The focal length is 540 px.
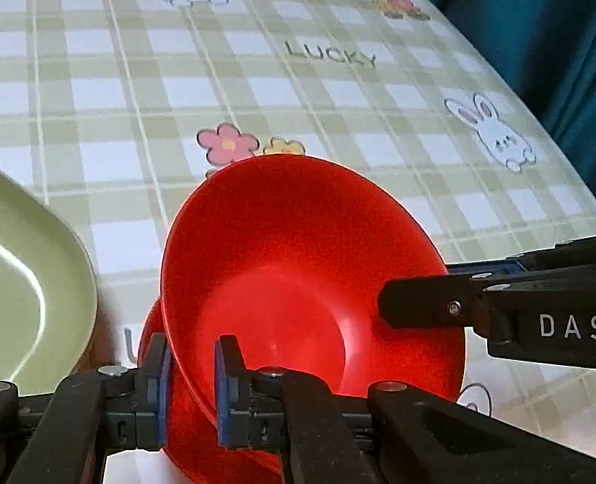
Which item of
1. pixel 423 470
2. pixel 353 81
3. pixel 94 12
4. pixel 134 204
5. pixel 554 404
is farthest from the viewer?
pixel 353 81

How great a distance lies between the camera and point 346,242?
0.709ft

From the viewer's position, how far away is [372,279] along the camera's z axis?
0.22 meters

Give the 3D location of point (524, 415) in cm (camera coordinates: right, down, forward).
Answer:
(15.0, 11.0, 31.5)

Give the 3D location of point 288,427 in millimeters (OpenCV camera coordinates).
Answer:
(-1, 30, 85)

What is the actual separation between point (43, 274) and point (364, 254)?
0.14 m

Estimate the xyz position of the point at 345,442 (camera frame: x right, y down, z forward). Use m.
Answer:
(0.008, 0.030, 0.079)

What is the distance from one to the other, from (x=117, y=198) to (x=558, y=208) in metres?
0.38

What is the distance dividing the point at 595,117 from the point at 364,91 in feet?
1.02

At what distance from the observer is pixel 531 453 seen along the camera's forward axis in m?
0.07

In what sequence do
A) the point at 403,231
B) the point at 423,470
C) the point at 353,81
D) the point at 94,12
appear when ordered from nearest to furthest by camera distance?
the point at 423,470 → the point at 403,231 → the point at 94,12 → the point at 353,81

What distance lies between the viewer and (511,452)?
0.07m

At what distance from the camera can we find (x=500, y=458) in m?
0.07

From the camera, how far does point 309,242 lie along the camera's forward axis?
217 mm

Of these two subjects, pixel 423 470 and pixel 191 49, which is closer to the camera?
pixel 423 470

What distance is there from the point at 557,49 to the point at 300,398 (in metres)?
0.65

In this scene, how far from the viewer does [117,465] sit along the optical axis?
21.4 cm

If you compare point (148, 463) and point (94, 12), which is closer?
point (148, 463)

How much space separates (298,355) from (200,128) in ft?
0.64

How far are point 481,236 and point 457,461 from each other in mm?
341

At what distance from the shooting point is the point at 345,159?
38.3 cm

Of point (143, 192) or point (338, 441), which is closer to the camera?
point (338, 441)

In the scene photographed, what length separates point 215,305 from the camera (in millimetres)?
201
